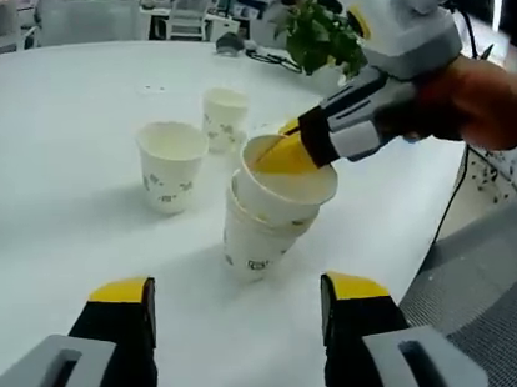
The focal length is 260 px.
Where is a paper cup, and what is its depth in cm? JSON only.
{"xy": [174, 149], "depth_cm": 28.1}
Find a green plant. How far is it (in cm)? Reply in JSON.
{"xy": [321, 38], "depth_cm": 75.4}
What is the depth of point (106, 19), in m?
0.90
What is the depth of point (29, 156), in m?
0.30
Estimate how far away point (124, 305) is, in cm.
8.0
